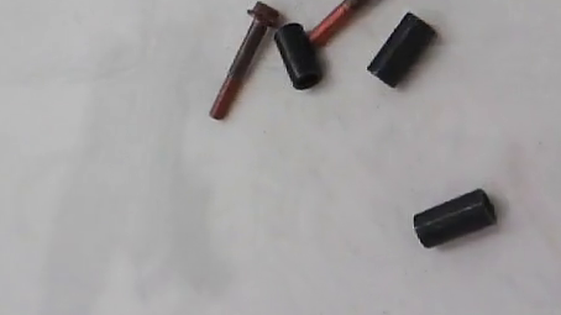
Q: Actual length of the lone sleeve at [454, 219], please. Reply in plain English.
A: 0.036 m or so.
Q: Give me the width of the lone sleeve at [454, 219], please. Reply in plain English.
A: Around 0.017 m across.
